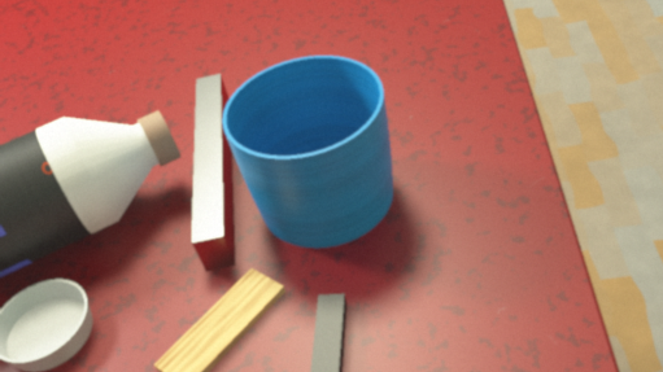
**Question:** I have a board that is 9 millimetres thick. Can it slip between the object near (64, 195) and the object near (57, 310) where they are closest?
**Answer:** yes

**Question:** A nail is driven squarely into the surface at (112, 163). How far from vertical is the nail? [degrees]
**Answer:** 64

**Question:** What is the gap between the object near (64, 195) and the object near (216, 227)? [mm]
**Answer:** 8

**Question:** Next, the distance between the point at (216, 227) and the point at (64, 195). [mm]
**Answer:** 82

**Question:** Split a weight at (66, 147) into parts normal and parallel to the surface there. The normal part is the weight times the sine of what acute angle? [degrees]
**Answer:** 65

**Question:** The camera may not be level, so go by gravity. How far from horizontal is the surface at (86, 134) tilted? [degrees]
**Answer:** 34

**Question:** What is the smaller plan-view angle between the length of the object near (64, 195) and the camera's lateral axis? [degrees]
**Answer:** 28

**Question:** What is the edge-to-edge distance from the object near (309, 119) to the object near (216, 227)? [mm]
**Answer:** 14

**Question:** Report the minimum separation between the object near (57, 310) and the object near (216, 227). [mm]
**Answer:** 60

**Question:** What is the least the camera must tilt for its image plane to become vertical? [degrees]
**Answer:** 43

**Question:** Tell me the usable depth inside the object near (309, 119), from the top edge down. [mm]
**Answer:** 63

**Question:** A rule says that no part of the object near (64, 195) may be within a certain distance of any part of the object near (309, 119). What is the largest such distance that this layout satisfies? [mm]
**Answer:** 44

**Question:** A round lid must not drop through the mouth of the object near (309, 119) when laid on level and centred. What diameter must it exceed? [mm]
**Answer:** 78

